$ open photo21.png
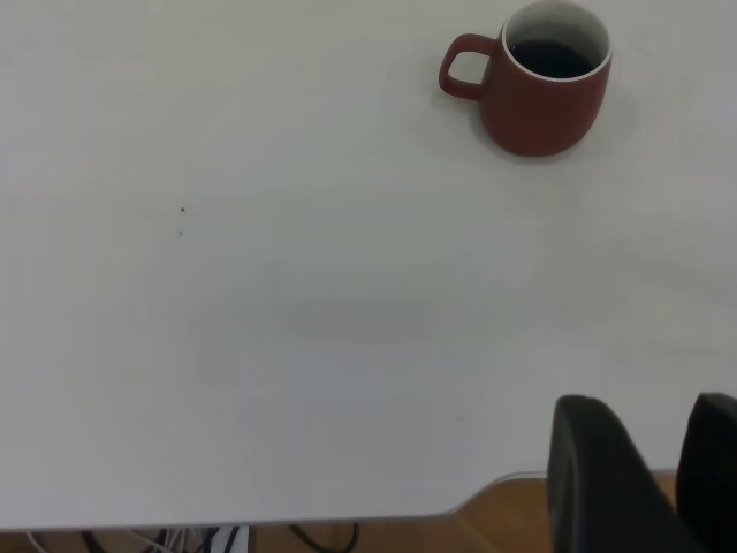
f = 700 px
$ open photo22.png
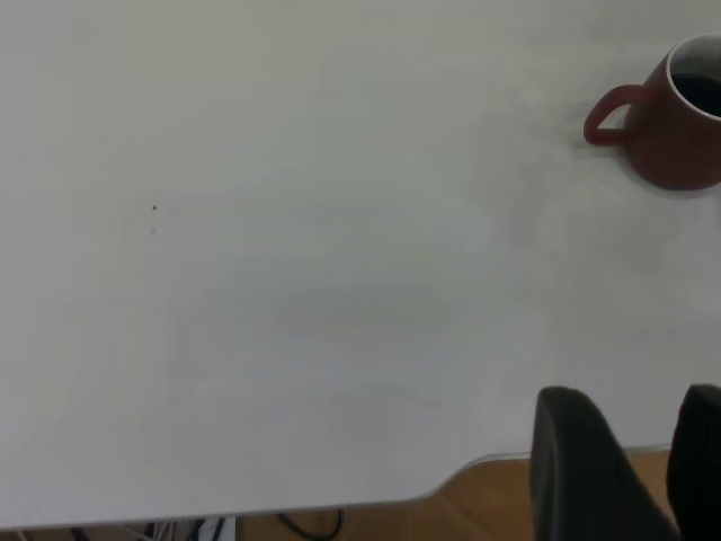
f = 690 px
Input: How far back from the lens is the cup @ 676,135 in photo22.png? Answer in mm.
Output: 497
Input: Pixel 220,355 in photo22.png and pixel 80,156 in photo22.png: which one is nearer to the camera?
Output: pixel 220,355 in photo22.png
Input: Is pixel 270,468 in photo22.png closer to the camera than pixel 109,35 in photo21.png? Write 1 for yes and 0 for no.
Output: 1
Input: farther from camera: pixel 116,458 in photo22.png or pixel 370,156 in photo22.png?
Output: pixel 370,156 in photo22.png
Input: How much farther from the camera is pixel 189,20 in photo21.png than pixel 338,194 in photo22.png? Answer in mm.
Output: 86
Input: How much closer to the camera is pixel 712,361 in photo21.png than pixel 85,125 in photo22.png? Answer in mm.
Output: 90
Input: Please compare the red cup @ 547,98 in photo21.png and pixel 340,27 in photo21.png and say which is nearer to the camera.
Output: red cup @ 547,98 in photo21.png
